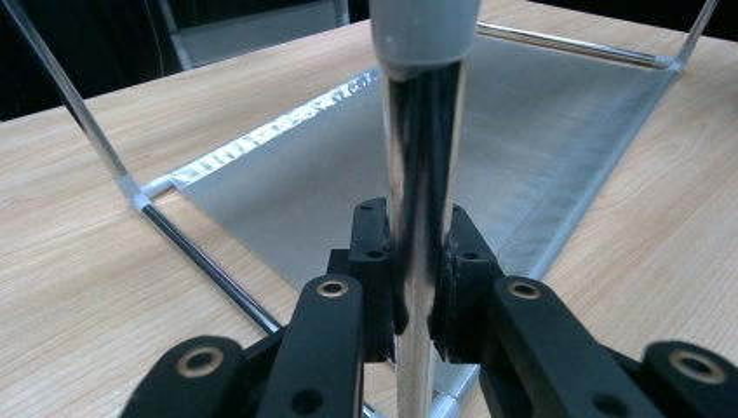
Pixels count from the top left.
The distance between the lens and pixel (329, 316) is 6.5 centimeters.
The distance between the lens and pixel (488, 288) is 7.7 centimeters.
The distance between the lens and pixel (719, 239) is 22.8 centimeters.
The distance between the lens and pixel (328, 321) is 6.4 centimeters.
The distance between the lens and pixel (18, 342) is 20.2 centimeters.
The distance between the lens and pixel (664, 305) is 19.7 centimeters.
